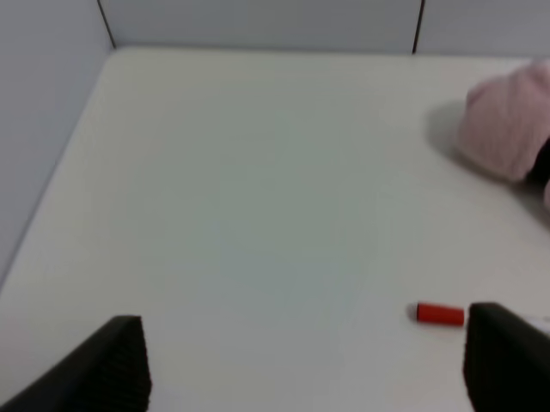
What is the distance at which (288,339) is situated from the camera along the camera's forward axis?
444 millimetres

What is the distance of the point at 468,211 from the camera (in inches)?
20.77

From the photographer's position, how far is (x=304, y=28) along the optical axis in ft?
2.124

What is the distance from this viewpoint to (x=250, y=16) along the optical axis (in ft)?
2.101

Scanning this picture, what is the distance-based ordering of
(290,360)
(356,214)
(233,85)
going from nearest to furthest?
(290,360) → (356,214) → (233,85)

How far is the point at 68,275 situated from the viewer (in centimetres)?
47.7

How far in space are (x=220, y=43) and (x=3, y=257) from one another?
365 millimetres

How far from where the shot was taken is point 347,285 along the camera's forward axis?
0.475 m

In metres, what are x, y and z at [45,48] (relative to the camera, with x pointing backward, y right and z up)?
(-0.545, -0.243, 0.166)

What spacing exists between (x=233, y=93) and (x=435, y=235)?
0.292 meters

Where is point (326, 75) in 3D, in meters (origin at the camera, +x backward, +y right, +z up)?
(-0.652, 0.059, 0.166)

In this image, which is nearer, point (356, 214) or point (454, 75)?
point (356, 214)

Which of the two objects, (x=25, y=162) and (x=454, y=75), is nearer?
(x=25, y=162)

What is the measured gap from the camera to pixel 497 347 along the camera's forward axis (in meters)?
0.101

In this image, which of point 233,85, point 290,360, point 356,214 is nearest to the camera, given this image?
point 290,360

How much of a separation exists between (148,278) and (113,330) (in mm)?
382

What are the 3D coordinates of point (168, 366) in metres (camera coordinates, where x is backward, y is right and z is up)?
(-0.429, -0.091, -0.129)

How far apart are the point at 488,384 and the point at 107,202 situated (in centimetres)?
47.6

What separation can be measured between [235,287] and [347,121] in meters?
0.247

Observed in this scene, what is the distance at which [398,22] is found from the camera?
63.2 cm

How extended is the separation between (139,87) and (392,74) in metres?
0.312

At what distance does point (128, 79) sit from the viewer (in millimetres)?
642

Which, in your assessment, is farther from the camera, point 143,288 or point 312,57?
point 312,57
